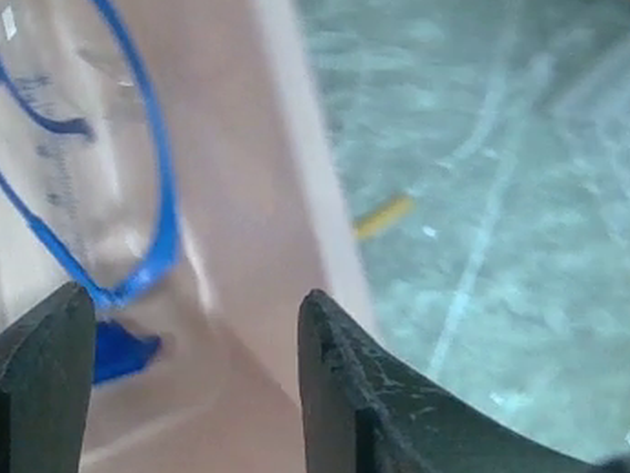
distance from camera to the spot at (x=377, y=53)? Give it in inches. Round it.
15

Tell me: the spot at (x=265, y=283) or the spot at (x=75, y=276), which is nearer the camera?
spot at (x=265, y=283)

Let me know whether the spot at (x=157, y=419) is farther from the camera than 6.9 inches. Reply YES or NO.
YES.

